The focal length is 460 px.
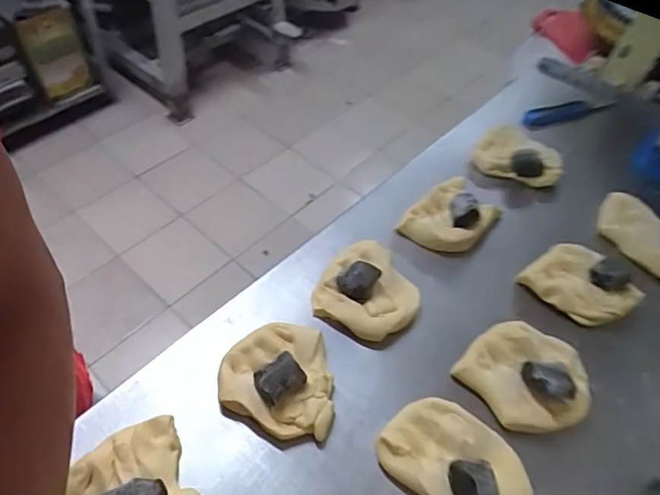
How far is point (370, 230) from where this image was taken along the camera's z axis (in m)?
0.722

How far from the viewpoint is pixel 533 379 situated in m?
0.536

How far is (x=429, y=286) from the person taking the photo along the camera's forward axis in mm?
676

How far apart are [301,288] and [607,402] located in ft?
1.319

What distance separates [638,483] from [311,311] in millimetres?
410

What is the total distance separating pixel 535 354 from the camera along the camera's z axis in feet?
1.879

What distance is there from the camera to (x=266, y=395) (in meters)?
0.504

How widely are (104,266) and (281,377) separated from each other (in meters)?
1.280

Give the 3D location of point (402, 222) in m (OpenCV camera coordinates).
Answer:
(0.109, -0.037, 0.707)

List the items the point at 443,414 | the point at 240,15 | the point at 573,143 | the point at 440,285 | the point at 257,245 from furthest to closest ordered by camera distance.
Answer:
the point at 240,15 → the point at 257,245 → the point at 573,143 → the point at 440,285 → the point at 443,414

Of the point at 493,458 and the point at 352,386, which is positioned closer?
the point at 493,458

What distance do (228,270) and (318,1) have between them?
66.78 inches

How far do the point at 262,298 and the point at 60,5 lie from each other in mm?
1844

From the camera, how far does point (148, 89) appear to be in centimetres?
214.1

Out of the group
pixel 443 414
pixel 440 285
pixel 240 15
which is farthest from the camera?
pixel 240 15

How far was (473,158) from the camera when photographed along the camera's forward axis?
0.846m

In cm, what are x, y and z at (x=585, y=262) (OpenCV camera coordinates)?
(35.3, 2.1, 66.4)

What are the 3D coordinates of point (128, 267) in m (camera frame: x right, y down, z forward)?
(-0.703, 0.071, 1.582)

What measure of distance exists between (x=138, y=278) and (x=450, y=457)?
1.344 m

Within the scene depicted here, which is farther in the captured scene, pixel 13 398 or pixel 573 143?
pixel 573 143

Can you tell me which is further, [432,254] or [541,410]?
[432,254]

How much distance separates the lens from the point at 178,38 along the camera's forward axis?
1982 mm

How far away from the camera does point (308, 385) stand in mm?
524
